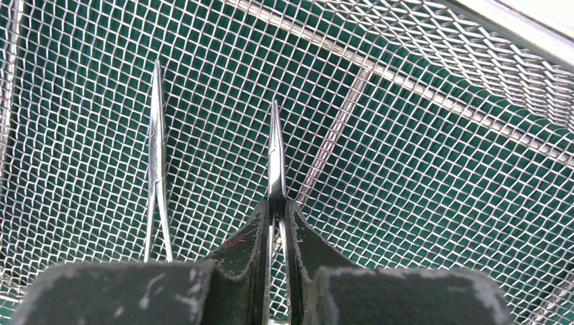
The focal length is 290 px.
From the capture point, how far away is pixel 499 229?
0.148 m

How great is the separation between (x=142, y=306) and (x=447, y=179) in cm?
14.7

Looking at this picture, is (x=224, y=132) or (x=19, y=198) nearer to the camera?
(x=224, y=132)

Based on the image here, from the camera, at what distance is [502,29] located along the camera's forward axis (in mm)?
67

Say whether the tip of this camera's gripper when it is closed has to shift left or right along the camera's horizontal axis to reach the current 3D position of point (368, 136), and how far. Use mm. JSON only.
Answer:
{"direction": "right", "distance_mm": 42}

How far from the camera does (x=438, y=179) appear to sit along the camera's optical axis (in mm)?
144

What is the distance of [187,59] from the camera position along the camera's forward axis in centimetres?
13.4

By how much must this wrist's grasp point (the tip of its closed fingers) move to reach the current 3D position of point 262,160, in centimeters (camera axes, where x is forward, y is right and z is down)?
(-0.3, -0.9, -2.3)

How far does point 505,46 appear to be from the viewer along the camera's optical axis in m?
0.079

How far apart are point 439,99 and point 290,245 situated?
3.81 inches

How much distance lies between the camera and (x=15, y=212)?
168 millimetres

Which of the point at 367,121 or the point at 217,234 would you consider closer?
the point at 367,121

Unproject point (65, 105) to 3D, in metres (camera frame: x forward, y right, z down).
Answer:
(0.147, -0.113, -0.030)

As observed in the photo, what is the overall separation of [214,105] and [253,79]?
0.074ft

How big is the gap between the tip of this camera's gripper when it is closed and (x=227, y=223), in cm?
3.2

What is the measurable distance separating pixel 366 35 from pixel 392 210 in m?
0.086

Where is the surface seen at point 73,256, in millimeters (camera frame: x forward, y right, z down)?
(173, -128, 55)

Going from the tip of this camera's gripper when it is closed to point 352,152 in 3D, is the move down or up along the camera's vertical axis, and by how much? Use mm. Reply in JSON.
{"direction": "up", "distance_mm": 26}

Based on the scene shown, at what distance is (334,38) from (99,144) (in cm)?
12.9

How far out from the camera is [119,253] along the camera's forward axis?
169 mm

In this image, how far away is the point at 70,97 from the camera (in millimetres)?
145

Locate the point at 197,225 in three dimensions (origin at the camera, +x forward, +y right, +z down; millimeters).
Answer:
(161, -49, 33)

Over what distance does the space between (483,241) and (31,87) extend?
0.243 meters

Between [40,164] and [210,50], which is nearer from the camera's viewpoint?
[210,50]

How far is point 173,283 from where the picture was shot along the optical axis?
3.2cm
